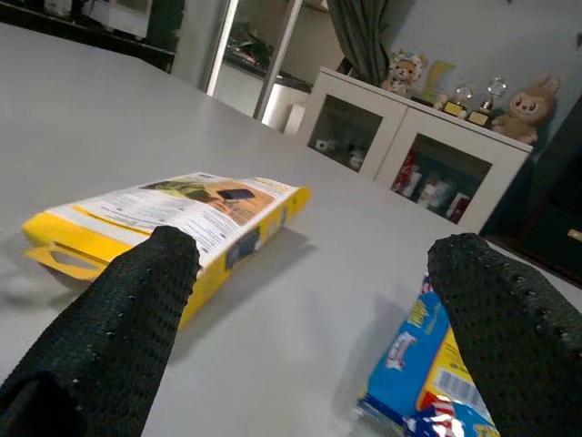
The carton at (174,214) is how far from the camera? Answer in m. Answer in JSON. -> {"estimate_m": 0.232}
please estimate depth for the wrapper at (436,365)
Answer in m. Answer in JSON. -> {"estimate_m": 0.203}
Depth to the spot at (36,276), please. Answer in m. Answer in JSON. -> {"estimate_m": 0.204}
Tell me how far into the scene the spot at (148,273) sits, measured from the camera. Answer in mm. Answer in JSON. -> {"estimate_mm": 73}
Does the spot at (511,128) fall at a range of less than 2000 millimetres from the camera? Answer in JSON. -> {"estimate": true}
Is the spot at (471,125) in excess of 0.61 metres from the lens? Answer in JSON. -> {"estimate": true}
